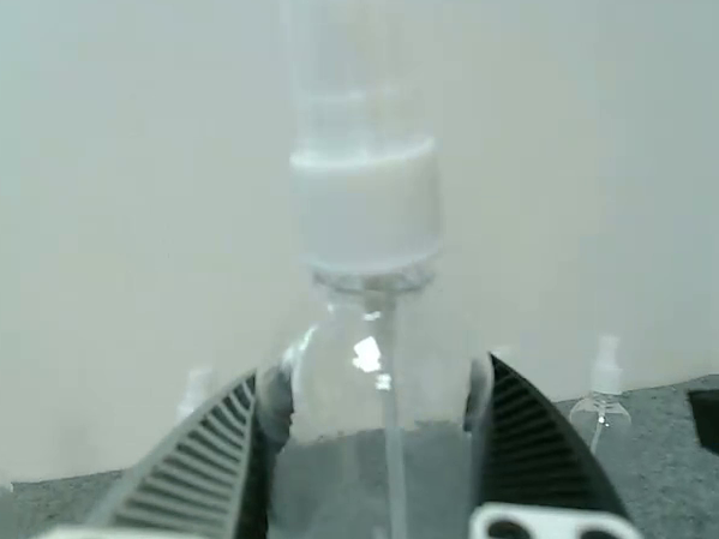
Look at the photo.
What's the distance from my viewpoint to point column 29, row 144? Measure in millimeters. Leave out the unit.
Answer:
395
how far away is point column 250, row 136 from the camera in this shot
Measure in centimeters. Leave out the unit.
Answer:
43.8
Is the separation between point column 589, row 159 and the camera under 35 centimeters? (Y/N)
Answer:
N
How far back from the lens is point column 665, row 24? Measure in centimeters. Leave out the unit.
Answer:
48.8
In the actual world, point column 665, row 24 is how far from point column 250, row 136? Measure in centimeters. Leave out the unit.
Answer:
38.1
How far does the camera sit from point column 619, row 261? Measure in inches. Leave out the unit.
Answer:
22.4
